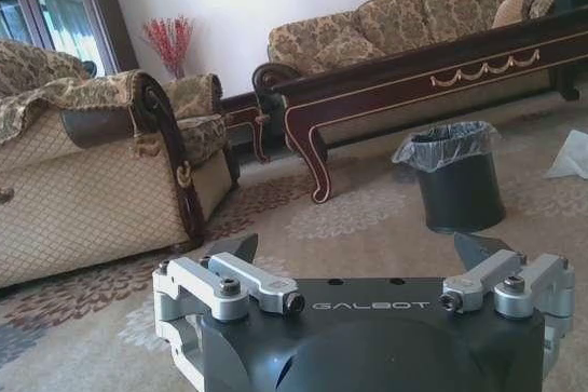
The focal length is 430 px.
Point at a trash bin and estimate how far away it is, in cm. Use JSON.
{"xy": [452, 160], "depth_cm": 110.9}
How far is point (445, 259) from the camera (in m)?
1.034
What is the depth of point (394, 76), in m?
1.692
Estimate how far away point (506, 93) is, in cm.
289.8
